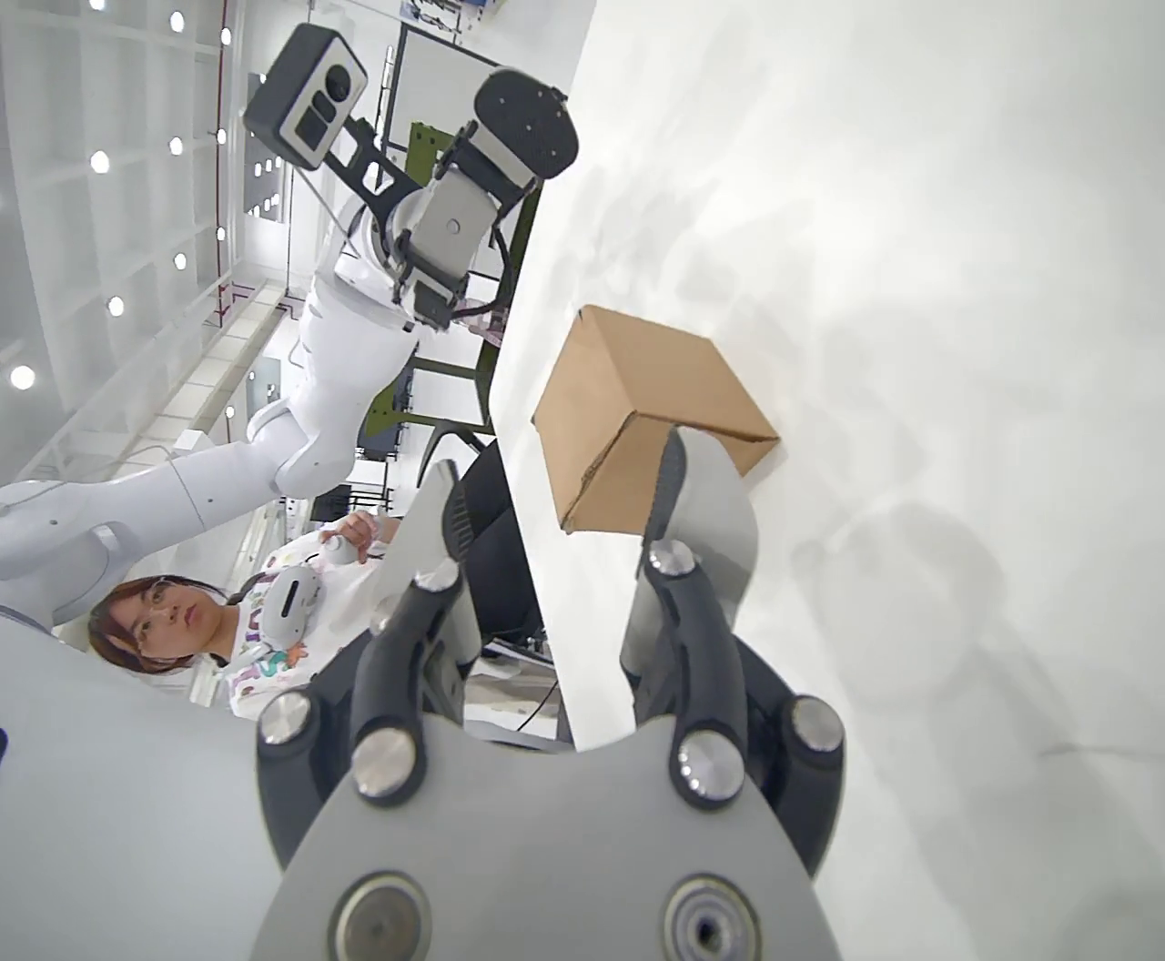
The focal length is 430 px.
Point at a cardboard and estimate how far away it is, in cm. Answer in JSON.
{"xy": [624, 379], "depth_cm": 18.8}
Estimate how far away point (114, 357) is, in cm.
383.2
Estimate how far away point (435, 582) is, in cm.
7.8
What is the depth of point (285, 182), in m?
4.629
